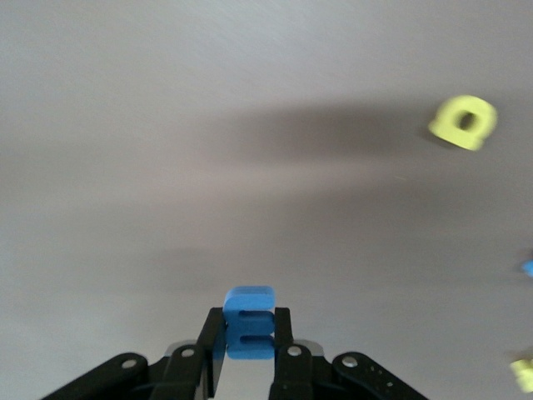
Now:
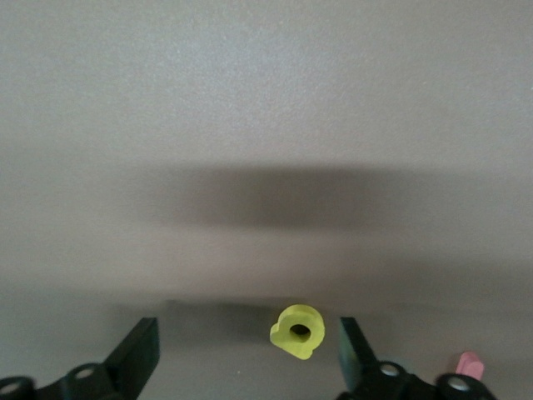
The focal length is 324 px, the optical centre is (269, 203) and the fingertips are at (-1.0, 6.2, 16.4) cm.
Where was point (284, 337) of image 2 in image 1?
[450, 128]
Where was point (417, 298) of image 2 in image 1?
out of view
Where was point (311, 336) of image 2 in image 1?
[480, 124]
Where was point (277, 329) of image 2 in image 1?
[443, 121]
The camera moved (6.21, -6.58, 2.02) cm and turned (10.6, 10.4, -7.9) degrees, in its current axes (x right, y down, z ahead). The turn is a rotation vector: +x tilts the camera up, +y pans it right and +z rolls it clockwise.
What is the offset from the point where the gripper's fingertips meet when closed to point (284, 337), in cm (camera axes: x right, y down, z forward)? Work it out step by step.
Match in image 1: (450, 128)
Lens distortion: small
Without the rotation = (450, 128) rotated by (-10.6, -10.4, 7.9) degrees = (381, 212)
Shift in y = 212 - 337 = -125 px
Pixels from centre = 212 - 203 = 9 px
Depth = (focal length * move down - pixels from centre * move ahead) / shift = (324 * (-6.58) - 9 * 2.02) / (-125) = (-2131.92 - 18.18) / (-125) = -2150.1 / (-125) = 17.2 cm
Right of the camera = (x - centre x) * depth / focal length = (284 - 269) * 17.2 / 324 = 0.8 cm
Down from the camera = (y - centre y) * depth / focal length = (337 - 203) * 17.2 / 324 = 7.1 cm
Offset = (right, down, depth) - fingertips = (0.8, 7.1, 17.2) - (-1.0, 6.2, 16.4) = (1.8, 0.9, 0.8) cm
Would the fingertips close on that exact spot? maybe
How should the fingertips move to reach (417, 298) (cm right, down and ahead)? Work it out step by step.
Match in image 1: out of view, so can't triangulate
Depth ~ 16.9 cm
Right of the camera = (x - centre x) * depth / focal length = (417 - 269) * 16.9 / 324 = 7.7 cm
Down from the camera = (y - centre y) * depth / focal length = (298 - 203) * 16.9 / 324 = 5.0 cm
Offset = (right, down, depth) - fingertips = (7.7, 5.0, 16.9) - (-1.0, 6.2, 16.4) = (8.7, -1.2, 0.5) cm
Would the fingertips close on that exact spot? no
